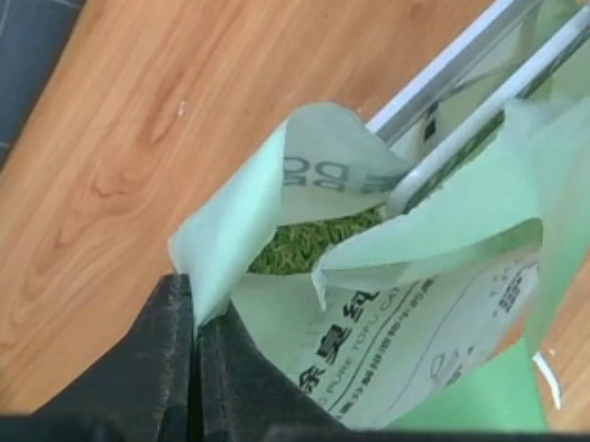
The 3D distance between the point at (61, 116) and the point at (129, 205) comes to 3.1 inches.
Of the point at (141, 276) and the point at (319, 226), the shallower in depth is the point at (319, 226).
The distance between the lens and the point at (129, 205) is 17.1 inches.
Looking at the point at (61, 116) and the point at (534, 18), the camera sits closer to the point at (534, 18).
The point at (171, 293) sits 5.3 inches from the camera.
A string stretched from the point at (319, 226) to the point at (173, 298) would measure 1.3 inches.
